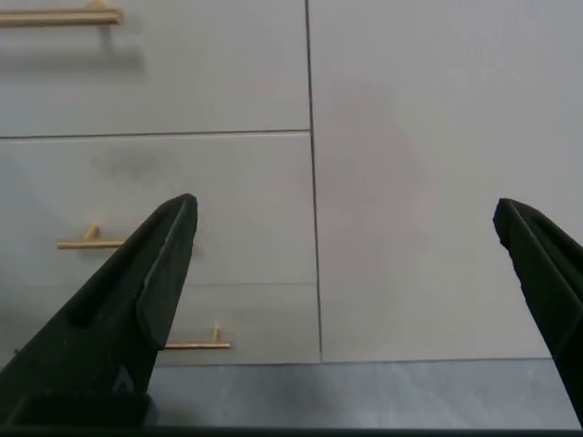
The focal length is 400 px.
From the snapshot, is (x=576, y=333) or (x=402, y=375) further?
(x=402, y=375)

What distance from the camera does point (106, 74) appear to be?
0.976 ft

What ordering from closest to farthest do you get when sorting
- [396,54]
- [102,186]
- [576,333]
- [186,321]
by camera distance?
[576,333], [396,54], [102,186], [186,321]

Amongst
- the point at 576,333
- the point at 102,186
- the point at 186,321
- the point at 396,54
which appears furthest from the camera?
the point at 186,321

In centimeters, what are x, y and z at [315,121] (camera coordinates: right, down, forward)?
(2.0, -7.8, 31.9)

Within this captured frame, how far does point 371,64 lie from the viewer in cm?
28.2

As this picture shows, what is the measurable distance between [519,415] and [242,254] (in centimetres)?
53.8

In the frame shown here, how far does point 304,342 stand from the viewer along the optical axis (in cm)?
59.9

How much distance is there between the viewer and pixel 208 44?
27.8 centimetres

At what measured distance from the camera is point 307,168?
35.5cm

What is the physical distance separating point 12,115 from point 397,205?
1.108 ft

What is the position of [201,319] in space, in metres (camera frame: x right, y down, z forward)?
(-0.122, 0.139, 0.550)

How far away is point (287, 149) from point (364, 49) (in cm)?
10.6

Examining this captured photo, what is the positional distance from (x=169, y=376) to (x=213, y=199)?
47.9cm

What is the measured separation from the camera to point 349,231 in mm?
415

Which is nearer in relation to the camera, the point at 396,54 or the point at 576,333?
the point at 576,333

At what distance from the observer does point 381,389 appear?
668 mm

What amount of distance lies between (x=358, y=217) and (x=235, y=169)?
0.438ft

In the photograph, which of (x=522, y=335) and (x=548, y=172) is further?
(x=522, y=335)

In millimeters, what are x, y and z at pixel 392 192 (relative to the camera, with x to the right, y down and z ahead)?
(98, -25, 375)

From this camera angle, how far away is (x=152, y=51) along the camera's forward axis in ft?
0.930

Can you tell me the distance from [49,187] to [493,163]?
0.408 m

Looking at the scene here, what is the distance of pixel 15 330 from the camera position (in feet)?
1.889
